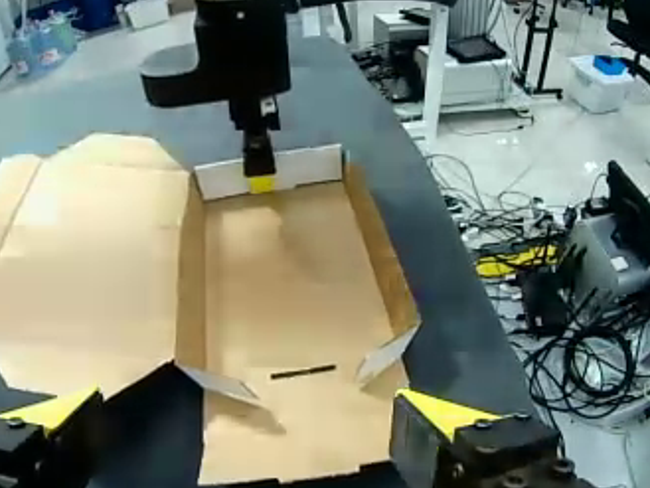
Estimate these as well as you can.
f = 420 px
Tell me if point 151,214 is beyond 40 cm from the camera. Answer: No
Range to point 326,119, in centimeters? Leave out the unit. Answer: 48.7
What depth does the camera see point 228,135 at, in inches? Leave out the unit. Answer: 18.5
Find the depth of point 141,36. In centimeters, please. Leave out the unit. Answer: 304.9
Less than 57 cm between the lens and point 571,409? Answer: No
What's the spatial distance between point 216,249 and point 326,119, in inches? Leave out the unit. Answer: 9.1
